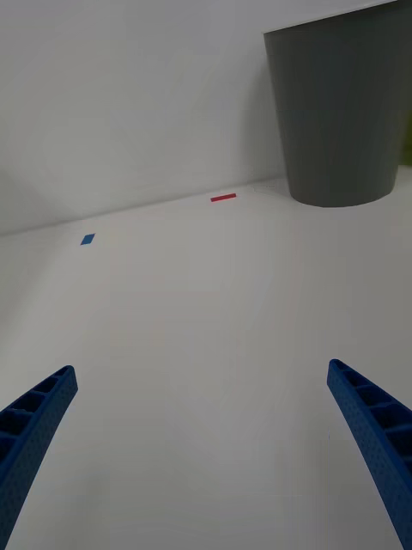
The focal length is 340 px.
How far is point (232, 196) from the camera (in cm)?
59.9
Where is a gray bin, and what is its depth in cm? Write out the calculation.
Pixel: (338, 107)
Endpoints: (337, 16), (367, 202)
Size in pixels = √((367 − 337)² + (202 − 16)²) = 188 px
Physical size ≈ 23.0 cm
Depth = focal length × physical size / size in pixels = 340 × 23.0 / 188 = 41.6 cm
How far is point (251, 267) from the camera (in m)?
0.402
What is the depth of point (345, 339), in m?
0.280
